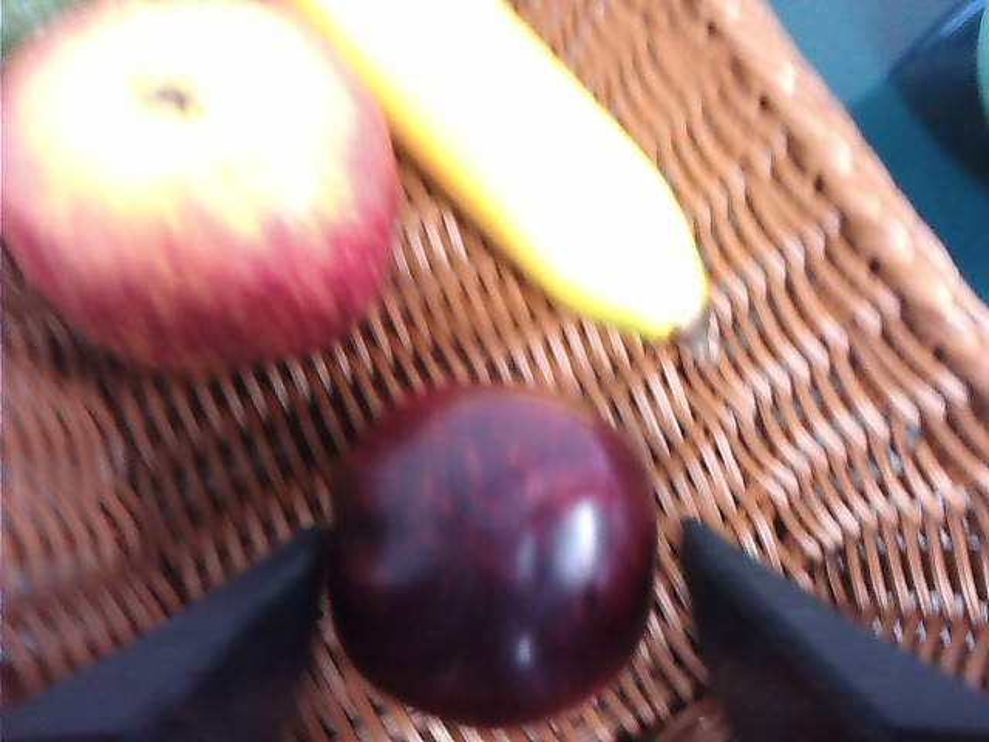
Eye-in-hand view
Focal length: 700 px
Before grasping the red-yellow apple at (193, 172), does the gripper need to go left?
Yes
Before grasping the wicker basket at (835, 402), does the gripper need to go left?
No
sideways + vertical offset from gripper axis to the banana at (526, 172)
Aligning the claw with the banana at (526, 172) in the tool frame takes 3 mm to the right and 59 mm up.
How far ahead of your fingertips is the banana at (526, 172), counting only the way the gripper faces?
In the pointing direction, the distance still to close between the jaws and the banana at (526, 172) is 49 mm.
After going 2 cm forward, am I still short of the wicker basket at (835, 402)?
Yes
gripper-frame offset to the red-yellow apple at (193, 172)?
Measured from the fingertips in the end effector's frame, the red-yellow apple at (193, 172) lies 49 mm to the left, 62 mm up and 8 mm forward.
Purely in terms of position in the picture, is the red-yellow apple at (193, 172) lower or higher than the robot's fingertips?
In the picture, the red-yellow apple at (193, 172) appears higher than the robot's fingertips.
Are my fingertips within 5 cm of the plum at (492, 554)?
Yes
